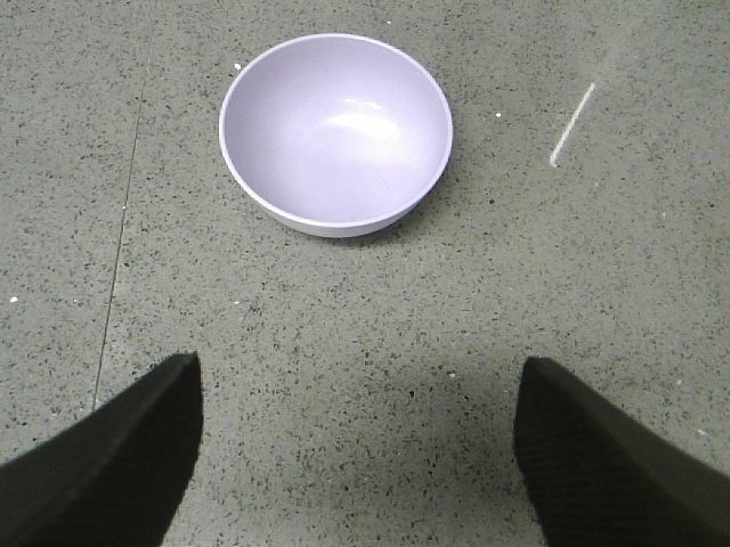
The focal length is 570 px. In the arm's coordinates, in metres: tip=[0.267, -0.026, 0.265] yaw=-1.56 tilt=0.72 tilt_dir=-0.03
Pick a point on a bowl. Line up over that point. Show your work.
Bowl: at (337, 125)
Spot straight below the gripper: (343, 436)
Offset right in the image ≈ -0.009 m
Offset up in the image ≈ 0.196 m
Image right, in the arm's axes = (cos(yaw), sin(yaw)) = (cos(-1.56), sin(-1.56)) = (0.011, -1.000)
Image up, in the arm's axes = (-sin(yaw), cos(yaw)) = (1.000, 0.011)
Move = offset right * image right + offset up * image up = -0.009 * (0.011, -1.000) + 0.196 * (1.000, 0.011) = (0.196, 0.011) m
Goal = tip + move = (0.267, -0.026) + (0.196, 0.011) = (0.463, -0.015) m
Length of the move = sqrt(0.196^2 + 0.011^2) = 0.196 m
Lined up before moving (within 0.02 m)? 0.196 >= 0.02, so no
